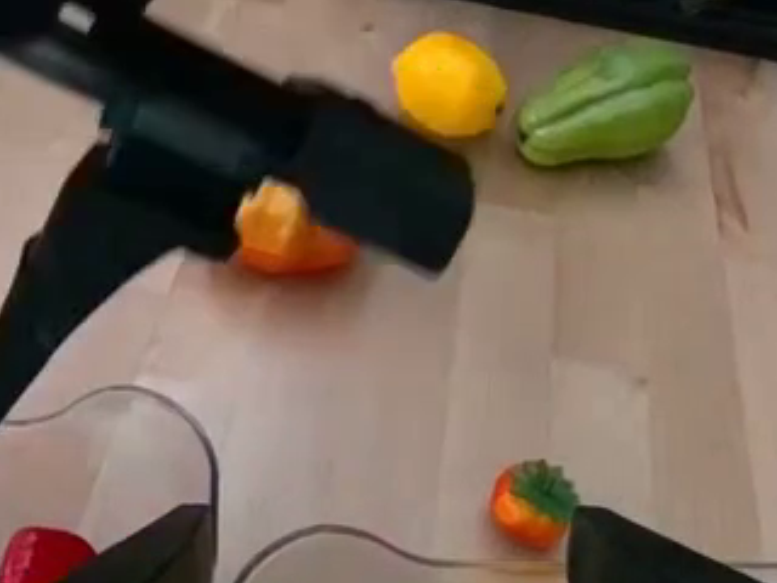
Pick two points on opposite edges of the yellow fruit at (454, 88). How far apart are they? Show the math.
Real span ≈ 6.4 cm
Edge pixels: (396, 59), (498, 110)
Span in the image = √((498 - 396)² + (110 - 59)²) = 114 px
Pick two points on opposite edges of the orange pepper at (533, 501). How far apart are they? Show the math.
Real span ≈ 3.4 cm
Edge pixels: (519, 542), (548, 462)
Span in the image = √((548 - 519)² + (542 - 462)²) = 85 px
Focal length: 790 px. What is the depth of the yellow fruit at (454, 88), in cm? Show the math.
Depth = focal length · real span / span in the image = 790 · 6.4 / 114 = 44.4 cm
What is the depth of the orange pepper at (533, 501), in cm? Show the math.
Depth = focal length · real span / span in the image = 790 · 3.4 / 85 = 31.6 cm
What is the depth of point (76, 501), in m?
0.312
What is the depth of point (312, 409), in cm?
34.5
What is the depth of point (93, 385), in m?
0.343
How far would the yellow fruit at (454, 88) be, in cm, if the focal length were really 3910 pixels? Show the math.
Depth = focal length · real span / span in the image = 3910 · 6.4 / 114 = 219.5 cm
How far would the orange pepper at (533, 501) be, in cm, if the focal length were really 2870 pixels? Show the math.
Depth = focal length · real span / span in the image = 2870 · 3.4 / 85 = 114.8 cm
